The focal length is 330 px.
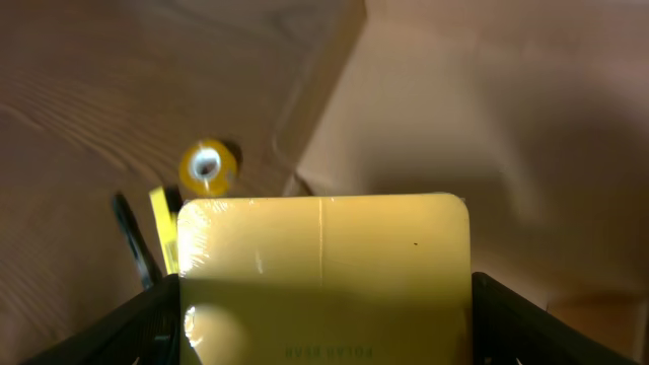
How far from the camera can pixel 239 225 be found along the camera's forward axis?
0.090 metres

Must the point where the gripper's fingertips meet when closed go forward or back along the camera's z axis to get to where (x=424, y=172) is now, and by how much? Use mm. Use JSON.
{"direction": "forward", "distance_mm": 101}

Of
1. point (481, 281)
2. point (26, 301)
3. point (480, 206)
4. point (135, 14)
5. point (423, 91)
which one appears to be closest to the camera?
point (481, 281)

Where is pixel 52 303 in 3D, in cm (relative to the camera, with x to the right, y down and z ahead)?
(-27.4, 12.5, 33.2)

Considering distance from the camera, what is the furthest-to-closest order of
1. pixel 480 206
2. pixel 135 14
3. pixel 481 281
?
pixel 135 14
pixel 480 206
pixel 481 281

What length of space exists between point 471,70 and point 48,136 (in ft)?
1.636

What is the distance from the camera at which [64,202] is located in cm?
37.7

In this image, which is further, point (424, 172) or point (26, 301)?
point (26, 301)

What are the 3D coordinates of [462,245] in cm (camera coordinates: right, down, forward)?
(3.8, 1.7, 8.7)

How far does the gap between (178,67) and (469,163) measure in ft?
1.234

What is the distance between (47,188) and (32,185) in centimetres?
2.4

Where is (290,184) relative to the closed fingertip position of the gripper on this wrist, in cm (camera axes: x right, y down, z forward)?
(-3.0, -3.2, 23.0)

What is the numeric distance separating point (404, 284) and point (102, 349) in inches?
2.66

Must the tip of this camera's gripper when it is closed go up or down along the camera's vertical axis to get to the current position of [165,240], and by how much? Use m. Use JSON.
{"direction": "down", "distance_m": 0.023}

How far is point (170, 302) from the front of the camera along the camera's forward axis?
8.4cm

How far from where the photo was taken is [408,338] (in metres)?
0.085

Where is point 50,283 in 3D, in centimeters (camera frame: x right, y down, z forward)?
(-28.4, 10.7, 34.1)

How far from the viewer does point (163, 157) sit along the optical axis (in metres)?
0.370

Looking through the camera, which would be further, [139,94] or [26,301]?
[139,94]

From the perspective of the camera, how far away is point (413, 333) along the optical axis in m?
0.085

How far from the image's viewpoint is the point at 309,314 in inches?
3.41

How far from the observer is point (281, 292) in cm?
8.7

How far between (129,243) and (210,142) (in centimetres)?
13.3

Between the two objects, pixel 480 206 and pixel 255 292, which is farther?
pixel 480 206

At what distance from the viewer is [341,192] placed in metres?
0.202

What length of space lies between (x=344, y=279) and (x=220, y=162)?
10.62 inches

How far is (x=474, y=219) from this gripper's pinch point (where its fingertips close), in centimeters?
12.4
